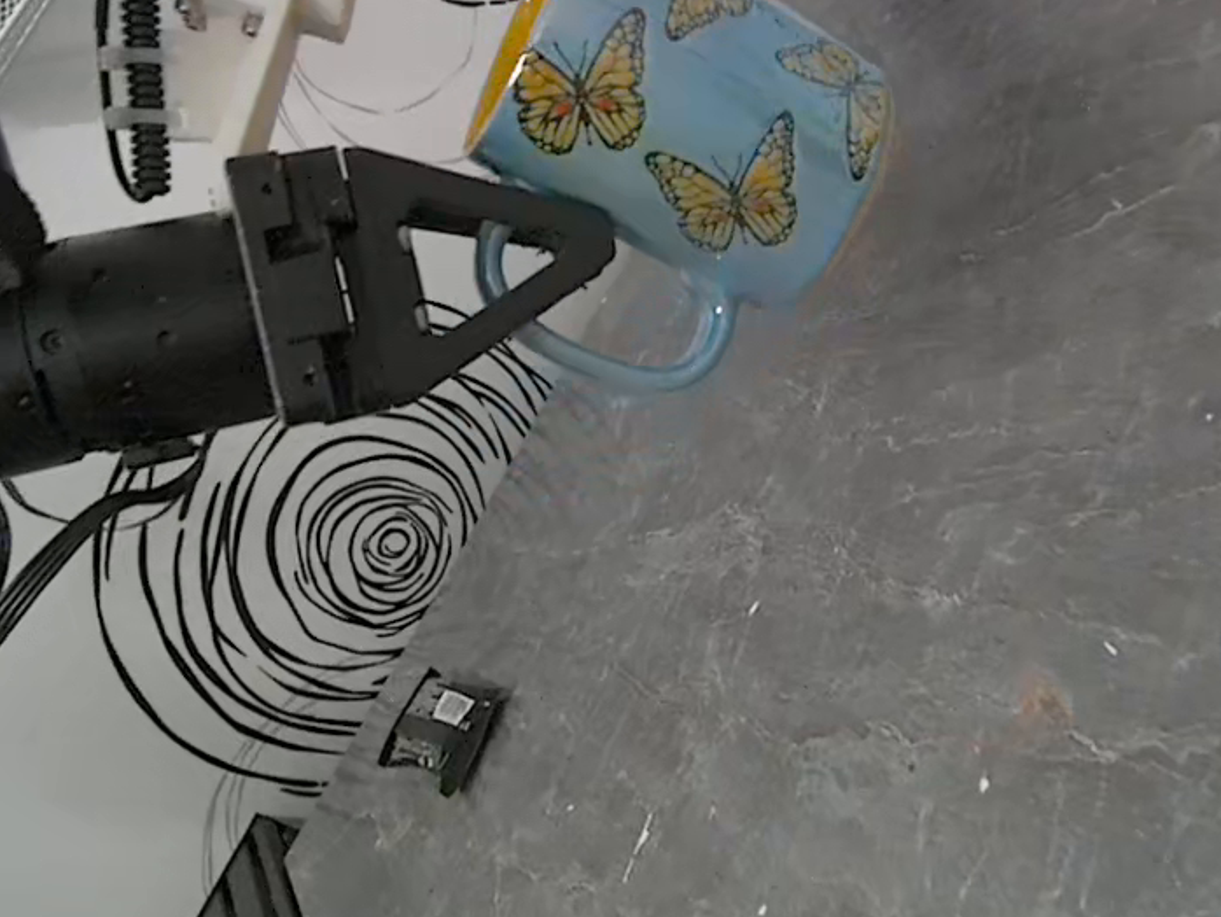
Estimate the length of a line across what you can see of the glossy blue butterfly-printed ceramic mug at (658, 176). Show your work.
Physical span ~ 11.1 cm
Opposite edges: (491, 72), (816, 275)
Span in the image = sqrt((816 - 491)**2 + (275 - 72)**2) = 383 px
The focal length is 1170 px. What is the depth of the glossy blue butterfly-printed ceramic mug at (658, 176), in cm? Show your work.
Distance = focal length * physical span / span in the image = 1170 * 11.1 / 383 = 33.9 cm
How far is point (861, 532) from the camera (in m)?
0.450
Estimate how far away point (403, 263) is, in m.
0.322
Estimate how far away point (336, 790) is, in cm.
70.7
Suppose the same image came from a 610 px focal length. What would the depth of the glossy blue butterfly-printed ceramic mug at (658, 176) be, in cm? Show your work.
Distance = focal length * physical span / span in the image = 610 * 11.1 / 383 = 17.7 cm
